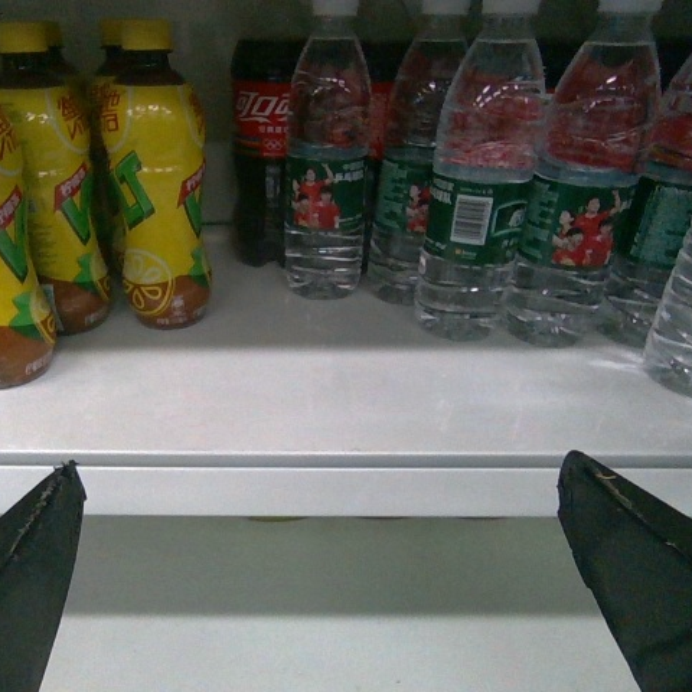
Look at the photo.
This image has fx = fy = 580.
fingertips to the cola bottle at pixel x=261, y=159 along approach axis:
42.4cm
